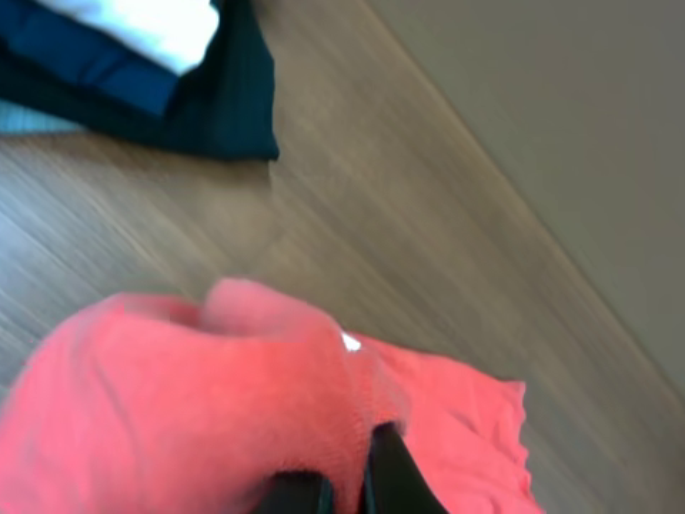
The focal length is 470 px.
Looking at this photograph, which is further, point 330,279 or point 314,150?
point 314,150

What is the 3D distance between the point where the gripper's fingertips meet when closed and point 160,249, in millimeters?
255

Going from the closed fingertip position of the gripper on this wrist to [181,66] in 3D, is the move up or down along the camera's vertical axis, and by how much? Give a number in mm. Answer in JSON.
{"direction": "up", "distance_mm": 140}

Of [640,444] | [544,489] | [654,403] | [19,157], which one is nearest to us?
[19,157]

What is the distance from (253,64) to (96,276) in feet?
0.586

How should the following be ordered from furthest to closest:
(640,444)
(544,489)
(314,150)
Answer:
(640,444)
(544,489)
(314,150)

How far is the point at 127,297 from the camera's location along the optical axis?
29.3cm

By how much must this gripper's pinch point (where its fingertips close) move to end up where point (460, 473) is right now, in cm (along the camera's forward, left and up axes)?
(28.5, -9.7, -14.6)

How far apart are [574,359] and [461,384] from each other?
0.667ft

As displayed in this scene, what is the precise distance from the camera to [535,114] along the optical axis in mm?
490

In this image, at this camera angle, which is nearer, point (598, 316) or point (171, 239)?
point (171, 239)

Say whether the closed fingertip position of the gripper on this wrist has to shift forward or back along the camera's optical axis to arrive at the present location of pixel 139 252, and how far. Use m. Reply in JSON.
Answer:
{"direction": "forward", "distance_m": 0.211}

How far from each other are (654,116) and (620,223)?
0.438 feet

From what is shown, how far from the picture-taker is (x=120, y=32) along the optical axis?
23.9cm

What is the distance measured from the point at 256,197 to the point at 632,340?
0.550 metres

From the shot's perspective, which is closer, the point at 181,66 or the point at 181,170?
the point at 181,66

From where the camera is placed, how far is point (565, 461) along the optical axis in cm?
47.6

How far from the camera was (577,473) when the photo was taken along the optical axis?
0.480 metres

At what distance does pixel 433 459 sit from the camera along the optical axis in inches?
14.63

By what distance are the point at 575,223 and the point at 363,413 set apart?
54.8cm

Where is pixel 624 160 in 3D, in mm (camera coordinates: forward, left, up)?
(470, -292, 100)

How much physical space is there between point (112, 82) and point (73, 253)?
105 millimetres

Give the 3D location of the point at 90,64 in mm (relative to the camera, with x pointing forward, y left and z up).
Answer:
(261, 141, 107)

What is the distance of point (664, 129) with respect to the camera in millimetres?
429

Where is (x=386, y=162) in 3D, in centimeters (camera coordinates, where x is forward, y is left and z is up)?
(45.5, -4.3, 9.3)

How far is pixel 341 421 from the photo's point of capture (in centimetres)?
8.2

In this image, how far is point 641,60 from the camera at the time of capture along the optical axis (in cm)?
40.2
